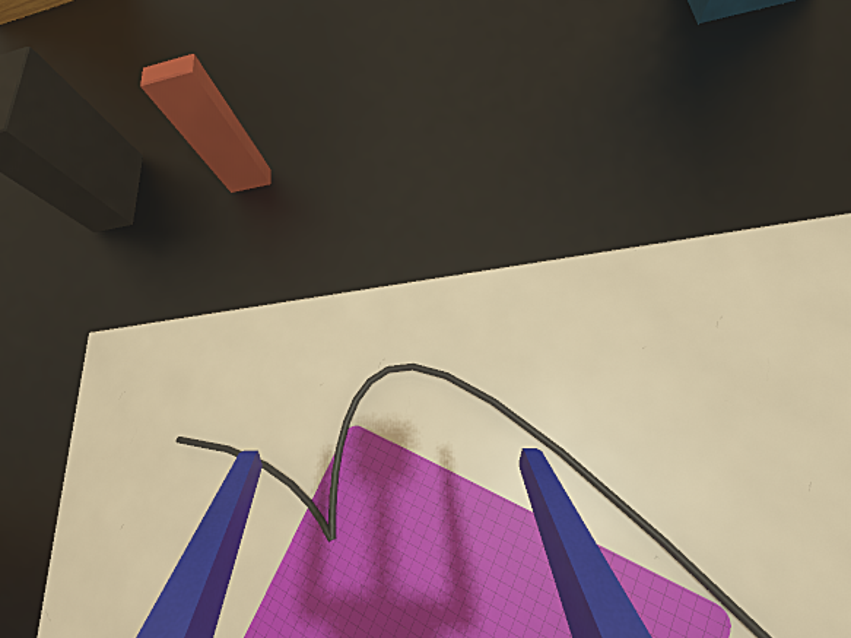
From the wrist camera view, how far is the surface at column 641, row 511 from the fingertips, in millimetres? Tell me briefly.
237 mm in a straight line.
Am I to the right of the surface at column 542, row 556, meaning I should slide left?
No
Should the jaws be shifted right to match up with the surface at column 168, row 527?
No
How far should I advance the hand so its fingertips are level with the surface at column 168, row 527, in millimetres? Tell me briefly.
Approximately 114 mm.
